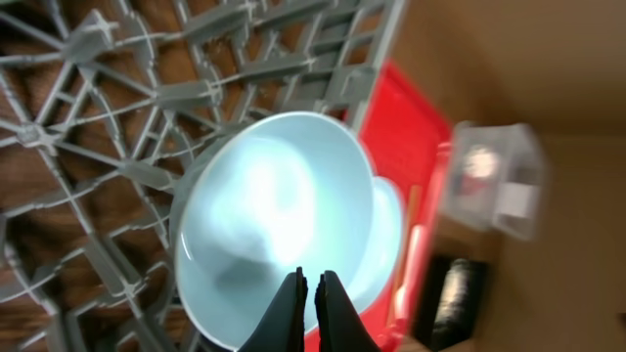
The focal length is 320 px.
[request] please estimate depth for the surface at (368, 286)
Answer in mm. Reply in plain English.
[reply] The surface at (368, 286) lies at roughly 450 mm from the camera.
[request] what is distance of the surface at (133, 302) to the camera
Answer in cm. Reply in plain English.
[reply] From where the picture was taken, the surface at (133, 302) is about 23.5 cm away.
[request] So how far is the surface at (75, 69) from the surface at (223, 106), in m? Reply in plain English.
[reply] The direct distance between the surface at (75, 69) and the surface at (223, 106) works out to 0.101 m.
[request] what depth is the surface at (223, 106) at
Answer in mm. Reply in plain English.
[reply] The surface at (223, 106) sits 262 mm from the camera.
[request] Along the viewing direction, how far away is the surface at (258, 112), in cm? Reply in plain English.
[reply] From the viewpoint of this photo, the surface at (258, 112) is 27.1 cm away.
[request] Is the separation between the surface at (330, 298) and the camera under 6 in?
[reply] Yes.
